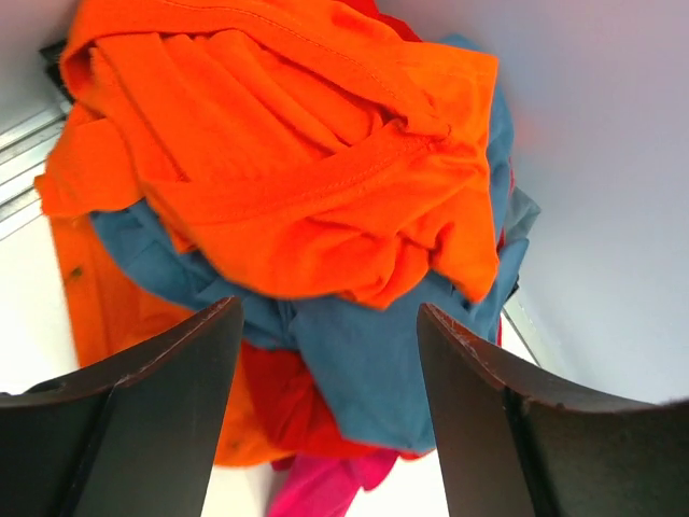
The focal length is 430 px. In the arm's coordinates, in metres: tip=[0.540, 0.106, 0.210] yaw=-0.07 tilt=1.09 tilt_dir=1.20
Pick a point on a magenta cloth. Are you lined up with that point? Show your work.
Magenta cloth: pixel (321, 487)
Spot straight below the gripper: (261, 312)
Gap right in the picture ~ 0.067 m
Gap up in the picture ~ -0.118 m
Picture right, in the arm's axes = (cos(yaw), sin(yaw)) = (cos(-0.07), sin(-0.07)) = (0.998, -0.070)
Picture up, in the arm's axes = (-sin(yaw), cos(yaw)) = (0.070, 0.998)
Move = gap right * picture right + gap up * picture up = 0.067 * (0.998, -0.070) + (-0.118) * (0.070, 0.998) = (0.059, -0.122) m
Target = tip + move = (0.540, 0.106) + (0.059, -0.122) = (0.599, -0.016) m
Distance to move = sqrt(0.059**2 + (-0.122)**2) = 0.136 m
Lined up (within 0.02 m)? 0.136 >= 0.02, so no
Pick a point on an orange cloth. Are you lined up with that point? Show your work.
Orange cloth: pixel (291, 134)
Spot straight below the gripper: (261, 312)
Gap right in the picture ~ -0.001 m
Gap up in the picture ~ 0.080 m
Picture right, in the arm's axes = (cos(yaw), sin(yaw)) = (cos(-0.07), sin(-0.07)) = (0.998, -0.070)
Picture up, in the arm's axes = (-sin(yaw), cos(yaw)) = (0.070, 0.998)
Move = gap right * picture right + gap up * picture up = -0.001 * (0.998, -0.070) + 0.080 * (0.070, 0.998) = (0.005, 0.080) m
Target = tip + move = (0.540, 0.106) + (0.005, 0.080) = (0.545, 0.186) m
Distance to move = sqrt(0.005**2 + 0.080**2) = 0.080 m
Lined up (within 0.02 m)? 0.080 >= 0.02, so no
